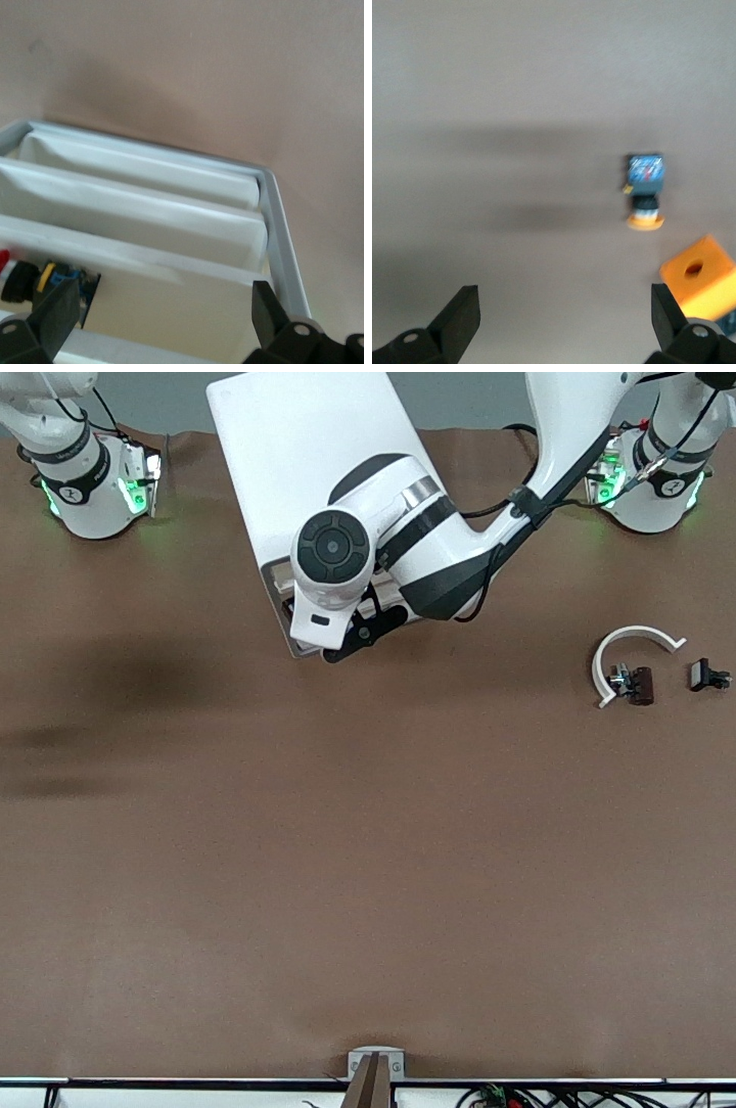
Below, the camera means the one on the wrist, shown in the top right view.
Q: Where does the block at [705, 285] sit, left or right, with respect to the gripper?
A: Right, I think.
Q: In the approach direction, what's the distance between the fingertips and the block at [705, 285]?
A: Approx. 112 millimetres.
